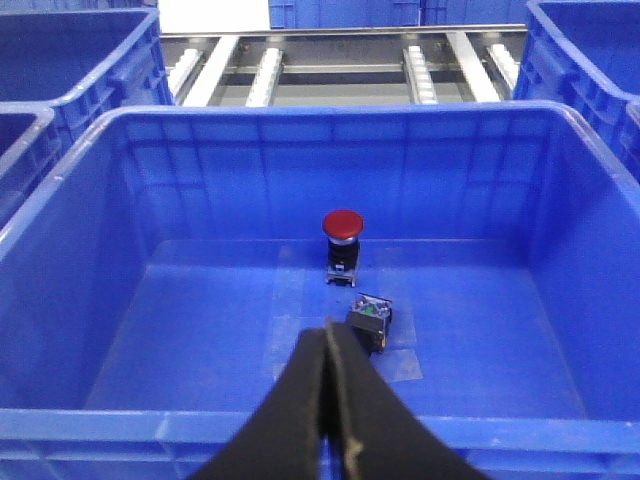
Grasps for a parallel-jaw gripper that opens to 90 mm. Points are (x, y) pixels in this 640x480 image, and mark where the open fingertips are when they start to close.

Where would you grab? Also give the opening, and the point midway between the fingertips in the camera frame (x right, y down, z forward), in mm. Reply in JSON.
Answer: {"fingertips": [[339, 317], [398, 336]], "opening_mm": 57, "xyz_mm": [47, 90, 451]}

